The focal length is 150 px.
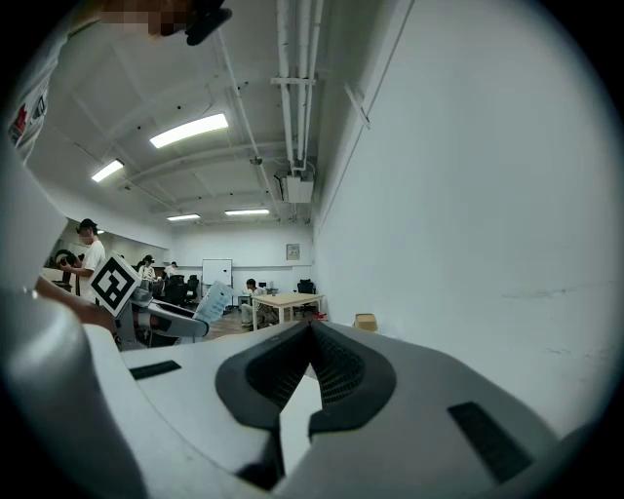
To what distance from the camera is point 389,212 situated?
2.352ft

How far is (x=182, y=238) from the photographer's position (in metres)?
4.620

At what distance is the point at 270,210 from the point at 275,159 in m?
2.251

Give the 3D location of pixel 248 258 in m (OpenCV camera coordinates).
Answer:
(-2.130, 0.432, 4.767)

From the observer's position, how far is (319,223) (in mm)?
3425

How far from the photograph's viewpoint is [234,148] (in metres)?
2.295

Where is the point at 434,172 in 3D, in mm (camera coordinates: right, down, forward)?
(435, -262, 396)

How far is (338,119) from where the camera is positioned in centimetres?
149.6

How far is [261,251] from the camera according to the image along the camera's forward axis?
15.944 feet

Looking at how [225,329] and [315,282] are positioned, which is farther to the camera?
[315,282]

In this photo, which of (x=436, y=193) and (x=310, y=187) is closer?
(x=436, y=193)

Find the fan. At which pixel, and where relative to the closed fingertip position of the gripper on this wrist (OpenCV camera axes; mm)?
(213, 302), offset (-157, 42, 106)

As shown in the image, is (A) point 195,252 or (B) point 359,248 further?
(A) point 195,252

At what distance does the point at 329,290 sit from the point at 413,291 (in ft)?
6.493

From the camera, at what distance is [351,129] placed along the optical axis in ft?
3.786

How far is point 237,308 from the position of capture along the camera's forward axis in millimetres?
4353

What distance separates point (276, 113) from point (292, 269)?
165.00 inches

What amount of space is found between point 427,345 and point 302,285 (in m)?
4.154
